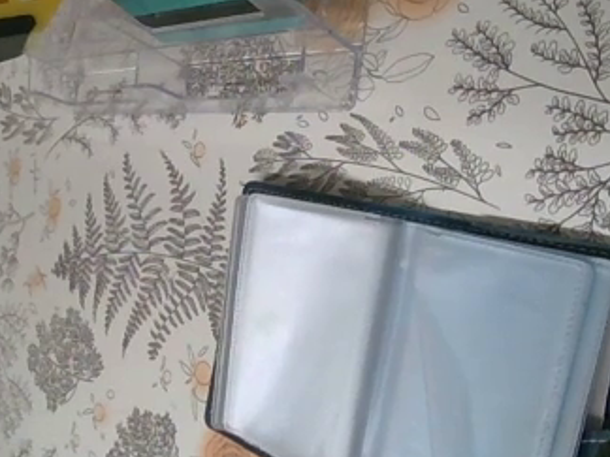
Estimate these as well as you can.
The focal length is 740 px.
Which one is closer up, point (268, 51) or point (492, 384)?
point (492, 384)
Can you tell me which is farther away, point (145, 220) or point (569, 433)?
point (145, 220)
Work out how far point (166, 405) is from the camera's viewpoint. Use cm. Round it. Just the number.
33
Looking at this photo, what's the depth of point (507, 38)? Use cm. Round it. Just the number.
24
